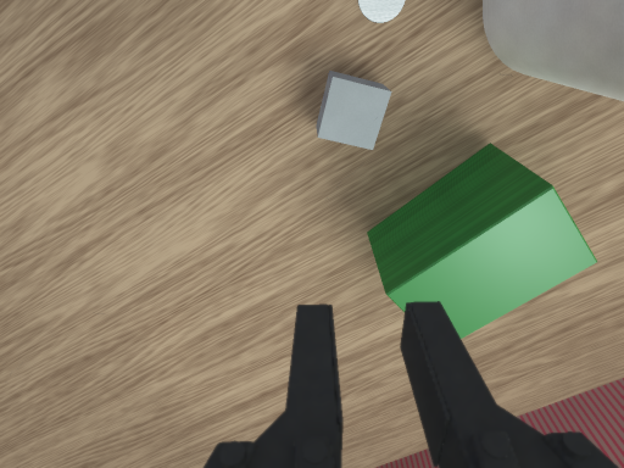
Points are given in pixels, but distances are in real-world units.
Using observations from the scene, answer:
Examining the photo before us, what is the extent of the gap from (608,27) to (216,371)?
32.9 cm

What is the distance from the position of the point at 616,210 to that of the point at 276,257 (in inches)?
9.30

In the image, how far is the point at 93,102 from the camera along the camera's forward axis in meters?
0.219

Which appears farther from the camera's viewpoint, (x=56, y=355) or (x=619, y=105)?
(x=56, y=355)

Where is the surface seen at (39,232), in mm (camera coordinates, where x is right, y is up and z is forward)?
(-184, 1, 259)

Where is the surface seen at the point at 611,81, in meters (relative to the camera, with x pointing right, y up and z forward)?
(0.105, 0.053, 0.134)

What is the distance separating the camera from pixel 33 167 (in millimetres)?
237

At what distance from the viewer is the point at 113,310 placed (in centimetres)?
29.4

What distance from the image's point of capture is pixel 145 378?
0.333 metres

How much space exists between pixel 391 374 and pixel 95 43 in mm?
322

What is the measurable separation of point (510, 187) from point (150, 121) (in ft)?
0.663

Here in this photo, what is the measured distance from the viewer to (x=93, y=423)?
0.362 meters

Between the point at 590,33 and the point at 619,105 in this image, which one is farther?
the point at 619,105

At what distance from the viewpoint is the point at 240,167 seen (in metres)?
0.240

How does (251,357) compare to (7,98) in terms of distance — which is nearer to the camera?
(7,98)

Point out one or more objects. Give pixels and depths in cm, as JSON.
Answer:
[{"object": "block", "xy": [352, 110], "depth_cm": 20.0}]

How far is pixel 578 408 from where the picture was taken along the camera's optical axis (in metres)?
0.509

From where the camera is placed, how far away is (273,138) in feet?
0.759
